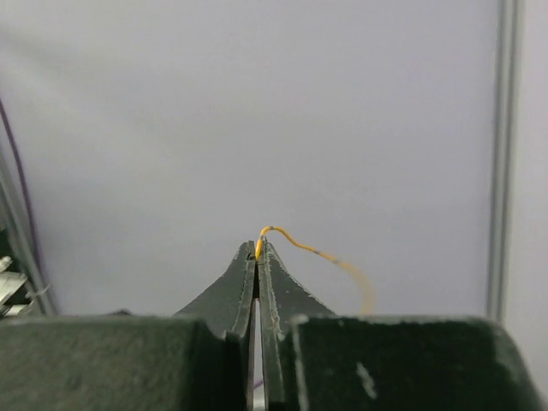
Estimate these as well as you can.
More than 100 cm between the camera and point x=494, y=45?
No.
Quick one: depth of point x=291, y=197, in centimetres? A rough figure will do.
Approx. 79 cm.
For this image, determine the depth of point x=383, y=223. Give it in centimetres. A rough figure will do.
Approx. 82 cm.
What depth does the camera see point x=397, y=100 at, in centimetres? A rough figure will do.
Approx. 74 cm.
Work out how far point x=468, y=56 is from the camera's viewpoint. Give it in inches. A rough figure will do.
Approx. 29 in.
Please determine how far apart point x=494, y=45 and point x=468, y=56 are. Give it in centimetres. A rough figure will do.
Approx. 5 cm.
